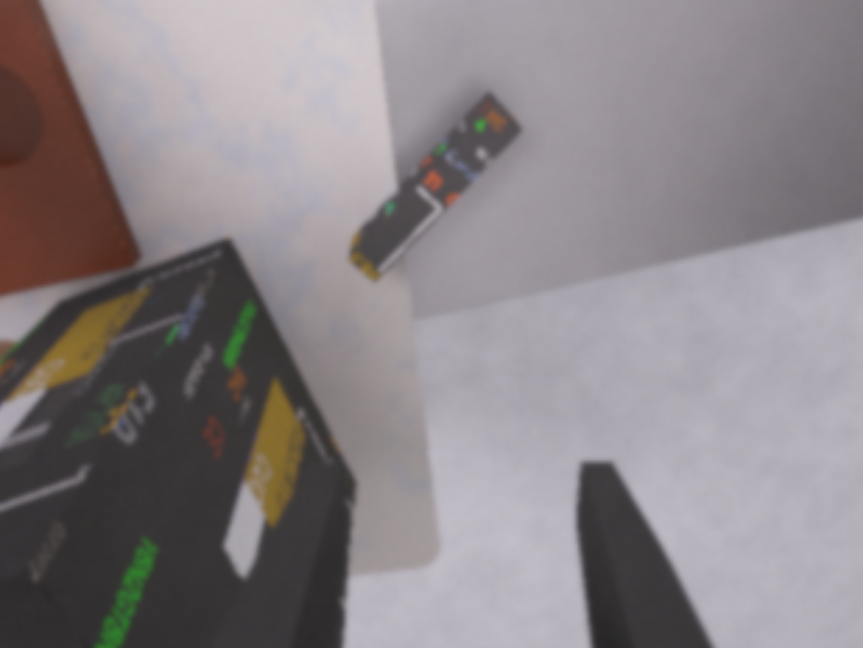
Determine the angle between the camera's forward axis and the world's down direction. 23 degrees
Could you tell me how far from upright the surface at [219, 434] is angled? 0 degrees
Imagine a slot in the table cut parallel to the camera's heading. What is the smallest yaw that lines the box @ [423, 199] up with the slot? 48 degrees
